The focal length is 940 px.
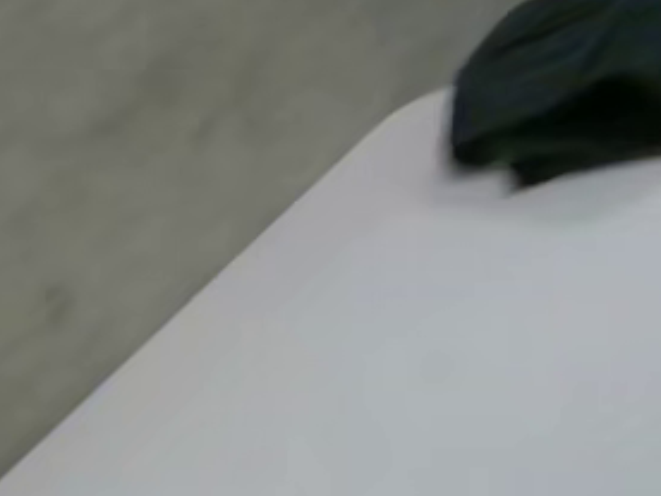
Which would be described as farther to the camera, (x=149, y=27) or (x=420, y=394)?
(x=149, y=27)

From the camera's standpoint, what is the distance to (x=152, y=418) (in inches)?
24.36

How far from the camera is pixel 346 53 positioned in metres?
0.96

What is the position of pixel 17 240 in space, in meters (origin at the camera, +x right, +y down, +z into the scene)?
(-0.229, -0.006, 0.703)

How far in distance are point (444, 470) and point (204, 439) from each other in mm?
188

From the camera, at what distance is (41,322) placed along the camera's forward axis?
71.0 centimetres

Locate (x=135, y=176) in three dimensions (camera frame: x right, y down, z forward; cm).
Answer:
(-15.9, -5.9, 77.6)

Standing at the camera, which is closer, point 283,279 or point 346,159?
point 283,279

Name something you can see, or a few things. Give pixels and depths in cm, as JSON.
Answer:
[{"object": "dark garment", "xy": [616, 77], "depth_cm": 54.8}]

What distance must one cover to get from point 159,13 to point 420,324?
0.42 m

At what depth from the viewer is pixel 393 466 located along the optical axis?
0.43 meters

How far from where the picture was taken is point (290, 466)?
0.47 m

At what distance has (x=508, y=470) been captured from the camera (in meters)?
0.38

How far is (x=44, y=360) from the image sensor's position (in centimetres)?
70.9

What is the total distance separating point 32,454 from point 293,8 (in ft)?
1.57

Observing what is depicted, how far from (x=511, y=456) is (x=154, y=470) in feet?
0.80

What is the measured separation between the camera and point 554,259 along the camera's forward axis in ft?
1.68

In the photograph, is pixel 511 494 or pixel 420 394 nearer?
pixel 511 494
